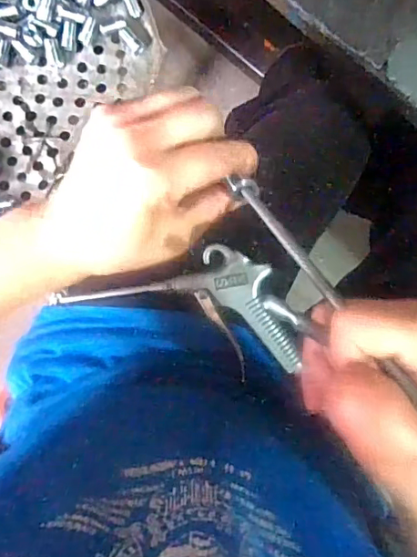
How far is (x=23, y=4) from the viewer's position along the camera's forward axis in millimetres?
517

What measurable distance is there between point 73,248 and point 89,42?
1.155 ft

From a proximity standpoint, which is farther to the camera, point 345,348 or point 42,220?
point 42,220

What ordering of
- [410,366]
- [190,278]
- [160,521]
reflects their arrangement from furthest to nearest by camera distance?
[190,278] > [160,521] > [410,366]

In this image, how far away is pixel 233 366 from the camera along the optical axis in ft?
1.398

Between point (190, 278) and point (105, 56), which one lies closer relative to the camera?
point (190, 278)

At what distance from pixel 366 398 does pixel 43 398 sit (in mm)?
319

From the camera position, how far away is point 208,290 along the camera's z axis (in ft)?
1.399

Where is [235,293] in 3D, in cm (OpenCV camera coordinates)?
(2.3, 1.1, 42.3)

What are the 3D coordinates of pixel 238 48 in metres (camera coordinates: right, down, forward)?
(0.047, -0.368, 0.805)

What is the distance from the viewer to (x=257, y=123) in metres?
0.477

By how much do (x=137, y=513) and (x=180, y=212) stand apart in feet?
0.497

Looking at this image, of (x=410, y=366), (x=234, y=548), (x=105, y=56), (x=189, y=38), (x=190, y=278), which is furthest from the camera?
(x=189, y=38)

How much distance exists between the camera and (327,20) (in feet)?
1.102

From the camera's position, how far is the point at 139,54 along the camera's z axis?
53.6cm

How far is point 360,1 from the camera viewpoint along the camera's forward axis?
336 millimetres

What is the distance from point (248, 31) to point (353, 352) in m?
0.719

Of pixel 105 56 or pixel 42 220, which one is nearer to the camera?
pixel 42 220

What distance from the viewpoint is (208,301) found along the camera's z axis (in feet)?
1.419

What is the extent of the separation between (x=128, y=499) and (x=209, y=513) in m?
0.045

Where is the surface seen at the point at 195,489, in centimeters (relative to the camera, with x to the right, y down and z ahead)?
(-0.6, 10.8, 27.9)

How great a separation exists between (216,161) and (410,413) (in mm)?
141

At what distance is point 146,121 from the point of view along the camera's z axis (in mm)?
244
